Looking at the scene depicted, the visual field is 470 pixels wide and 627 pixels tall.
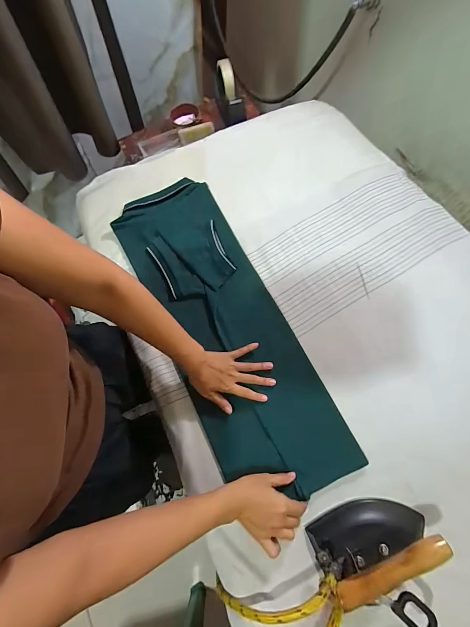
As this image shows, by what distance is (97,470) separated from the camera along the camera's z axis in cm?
39.5

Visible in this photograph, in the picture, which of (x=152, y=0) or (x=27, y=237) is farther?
(x=152, y=0)

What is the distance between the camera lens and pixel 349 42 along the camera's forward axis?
2.663ft

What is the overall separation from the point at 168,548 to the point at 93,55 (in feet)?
3.930

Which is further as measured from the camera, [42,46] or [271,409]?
[42,46]

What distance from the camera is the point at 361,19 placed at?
0.757 m

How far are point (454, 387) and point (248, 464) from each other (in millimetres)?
414

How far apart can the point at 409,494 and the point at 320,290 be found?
0.411 m

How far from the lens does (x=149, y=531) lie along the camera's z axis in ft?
1.219

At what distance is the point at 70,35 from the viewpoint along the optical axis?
0.624m

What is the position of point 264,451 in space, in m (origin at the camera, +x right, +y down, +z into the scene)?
(0.057, 0.268, 0.546)

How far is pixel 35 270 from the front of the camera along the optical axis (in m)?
0.315

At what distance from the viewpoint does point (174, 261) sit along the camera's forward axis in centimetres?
66.5

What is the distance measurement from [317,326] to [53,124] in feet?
2.659

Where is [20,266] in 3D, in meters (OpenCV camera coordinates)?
(-0.234, -0.051, 0.306)

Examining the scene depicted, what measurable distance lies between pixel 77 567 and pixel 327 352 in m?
0.503

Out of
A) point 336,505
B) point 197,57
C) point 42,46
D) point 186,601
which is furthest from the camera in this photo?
point 186,601

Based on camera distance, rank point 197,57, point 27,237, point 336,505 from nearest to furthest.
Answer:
point 27,237
point 336,505
point 197,57

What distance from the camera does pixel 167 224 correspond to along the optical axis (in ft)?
2.231

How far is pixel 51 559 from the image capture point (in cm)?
29.4

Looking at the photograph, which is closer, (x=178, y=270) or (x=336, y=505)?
(x=336, y=505)

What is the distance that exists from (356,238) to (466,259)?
0.735 ft

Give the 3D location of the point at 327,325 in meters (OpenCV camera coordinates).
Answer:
(0.195, 0.026, 0.600)
